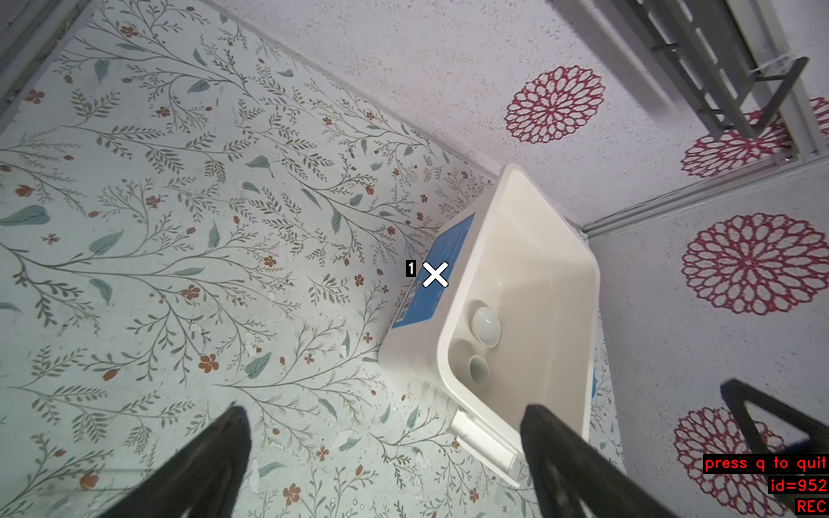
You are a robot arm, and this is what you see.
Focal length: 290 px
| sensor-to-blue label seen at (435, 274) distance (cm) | 41.7 |
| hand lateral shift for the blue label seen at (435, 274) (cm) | right 6.8 |
